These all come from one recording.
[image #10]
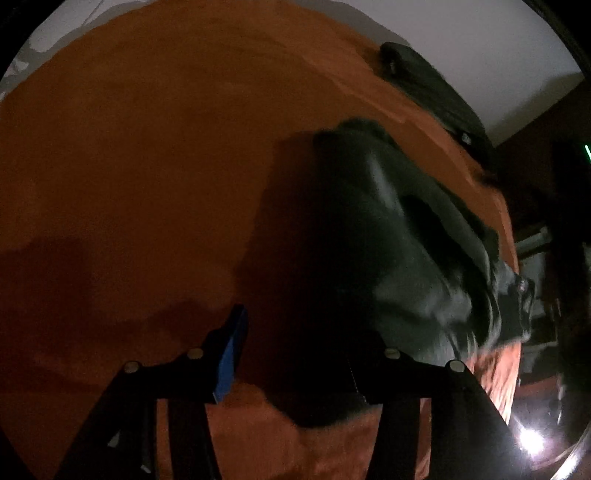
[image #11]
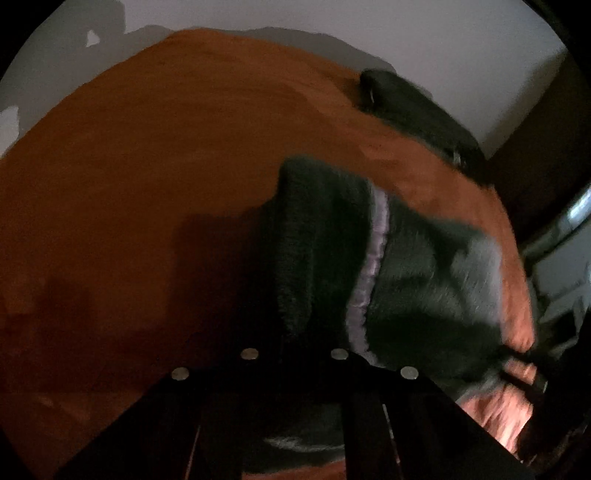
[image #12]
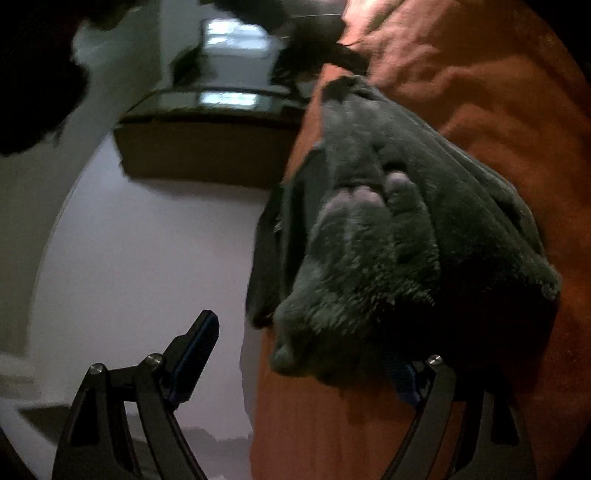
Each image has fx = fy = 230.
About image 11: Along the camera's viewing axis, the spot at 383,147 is 384mm out.
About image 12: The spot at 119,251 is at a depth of 1276mm.
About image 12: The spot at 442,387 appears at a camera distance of 56mm.
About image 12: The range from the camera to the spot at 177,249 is 1413mm.
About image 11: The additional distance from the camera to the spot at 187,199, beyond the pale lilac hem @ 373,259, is 59mm.
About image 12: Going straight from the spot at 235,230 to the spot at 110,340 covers 1143mm.
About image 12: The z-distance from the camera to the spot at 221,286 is 1359mm.
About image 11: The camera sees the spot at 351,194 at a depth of 144mm.
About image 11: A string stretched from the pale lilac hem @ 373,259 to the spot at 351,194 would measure 45mm.
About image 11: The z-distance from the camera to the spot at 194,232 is 189mm.
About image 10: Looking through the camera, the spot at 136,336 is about 105mm away.
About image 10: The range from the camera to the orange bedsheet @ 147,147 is 144mm.
